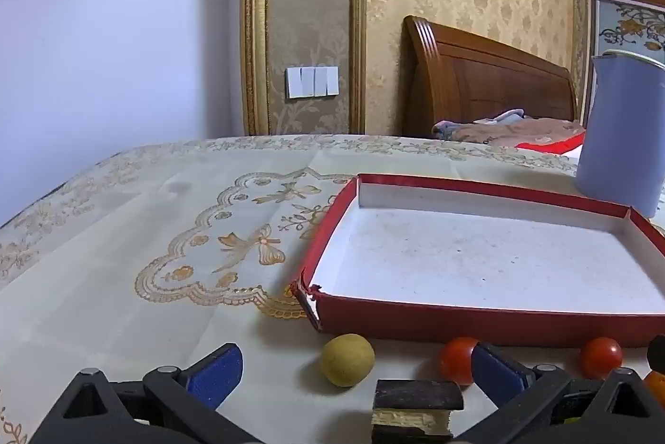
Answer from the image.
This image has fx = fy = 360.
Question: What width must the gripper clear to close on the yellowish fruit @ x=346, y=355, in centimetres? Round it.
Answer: 3 cm.

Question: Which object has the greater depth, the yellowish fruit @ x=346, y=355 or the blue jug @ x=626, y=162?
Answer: The blue jug.

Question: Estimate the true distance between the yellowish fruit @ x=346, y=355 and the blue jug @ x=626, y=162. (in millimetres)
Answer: 474 mm.

